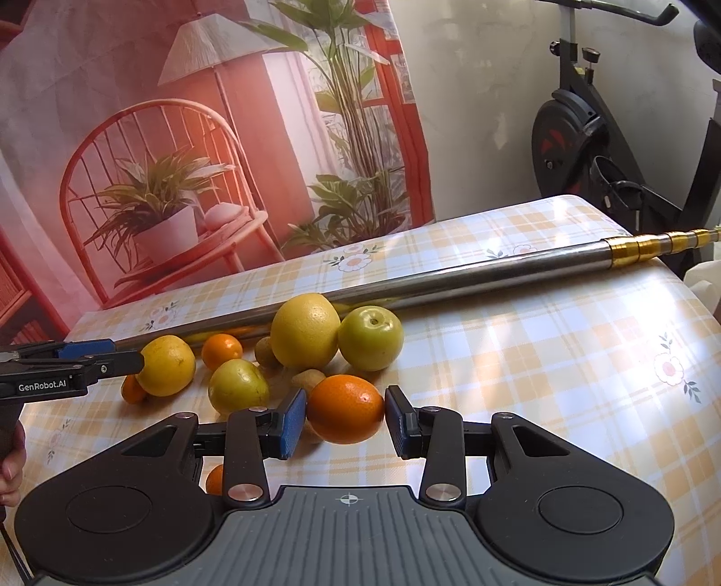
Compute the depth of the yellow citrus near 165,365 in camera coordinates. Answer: The yellow citrus near 165,365 lies at roughly 26.4 centimeters from the camera.
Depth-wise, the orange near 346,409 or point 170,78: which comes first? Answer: For the orange near 346,409 versus point 170,78, closer to the camera is the orange near 346,409.
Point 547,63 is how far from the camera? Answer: Along the camera's viewing axis, point 547,63 is 83.6 centimeters out.
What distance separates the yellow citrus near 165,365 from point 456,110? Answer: Taking depth into account, the yellow citrus near 165,365 and point 456,110 are 125.9 centimeters apart.
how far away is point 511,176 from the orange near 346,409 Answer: The actual distance between the orange near 346,409 and point 511,176 is close to 139.9 centimeters.
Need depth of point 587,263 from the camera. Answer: Along the camera's viewing axis, point 587,263 is 24.3 centimeters out.
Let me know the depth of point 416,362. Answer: Point 416,362 appears at a camera distance of 24.5 centimeters.
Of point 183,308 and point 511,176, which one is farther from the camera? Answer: Between point 511,176 and point 183,308, the object deeper in the scene is point 511,176.
